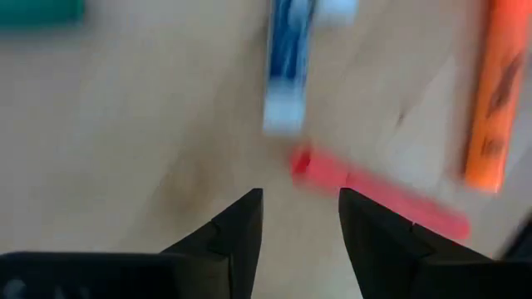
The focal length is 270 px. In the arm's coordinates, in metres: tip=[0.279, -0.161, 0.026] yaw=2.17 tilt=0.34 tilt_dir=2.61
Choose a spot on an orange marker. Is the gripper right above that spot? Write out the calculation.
Orange marker: at (501, 75)
Spot straight below the gripper: (271, 178)
Gap right in the image ≈ 0.133 m
Gap up in the image ≈ 0.053 m
Image right, in the arm's axes = (cos(yaw), sin(yaw)) = (cos(2.17), sin(2.17)) = (-0.564, 0.826)
Image up, in the arm's axes = (-sin(yaw), cos(yaw)) = (-0.826, -0.564)
Move = gap right * image right + gap up * image up = 0.133 * (-0.564, 0.826) + 0.053 * (-0.826, -0.564) = (-0.119, 0.080) m
Goal = tip + move = (0.279, -0.161) + (-0.119, 0.080) = (0.160, -0.081) m
Distance to move = sqrt((-0.119)^2 + 0.080^2) = 0.143 m
Lined up (within 0.02 m)? 0.143 >= 0.02, so no
